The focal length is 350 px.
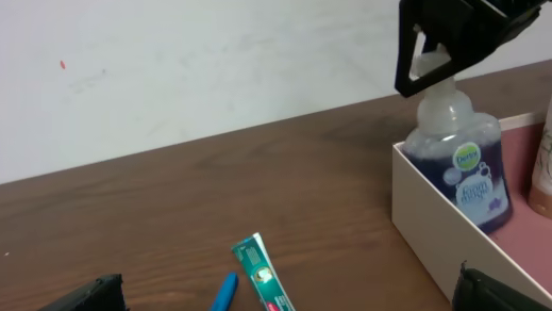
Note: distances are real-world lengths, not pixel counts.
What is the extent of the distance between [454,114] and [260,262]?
20.7 centimetres

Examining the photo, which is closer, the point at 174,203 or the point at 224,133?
the point at 174,203

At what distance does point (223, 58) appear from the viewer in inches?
22.31

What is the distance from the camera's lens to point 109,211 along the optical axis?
466mm

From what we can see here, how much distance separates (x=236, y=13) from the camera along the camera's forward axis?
540 millimetres

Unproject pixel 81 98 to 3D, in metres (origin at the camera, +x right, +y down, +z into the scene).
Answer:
(-0.310, -0.090, 0.556)

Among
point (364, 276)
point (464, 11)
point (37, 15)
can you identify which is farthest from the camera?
point (37, 15)

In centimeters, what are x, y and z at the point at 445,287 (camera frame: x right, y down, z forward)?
(13.6, 10.5, 27.0)

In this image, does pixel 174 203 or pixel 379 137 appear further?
pixel 379 137

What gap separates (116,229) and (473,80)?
662mm

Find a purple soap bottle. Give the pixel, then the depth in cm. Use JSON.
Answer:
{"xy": [463, 165], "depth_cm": 26.6}

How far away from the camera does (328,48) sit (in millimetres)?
591

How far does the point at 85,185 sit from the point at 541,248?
1.922 feet

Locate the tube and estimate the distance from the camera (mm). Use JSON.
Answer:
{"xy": [270, 293], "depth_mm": 278}

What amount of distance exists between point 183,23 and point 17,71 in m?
0.257

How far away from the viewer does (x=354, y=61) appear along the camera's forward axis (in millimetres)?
609

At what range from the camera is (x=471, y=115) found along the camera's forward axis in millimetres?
263

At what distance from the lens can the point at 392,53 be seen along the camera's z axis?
0.615 m

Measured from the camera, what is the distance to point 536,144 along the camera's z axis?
33.5cm
